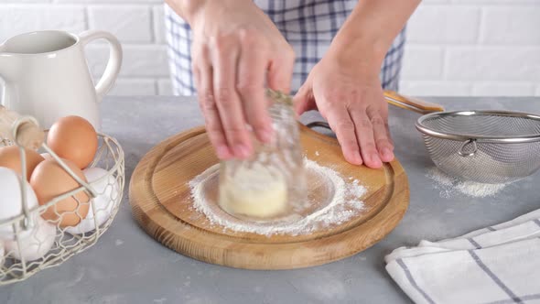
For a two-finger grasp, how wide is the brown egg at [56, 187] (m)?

Around 0.04 m

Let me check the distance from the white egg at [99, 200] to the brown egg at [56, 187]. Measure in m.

Around 0.06 m

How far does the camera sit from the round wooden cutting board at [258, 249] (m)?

Around 0.75 m

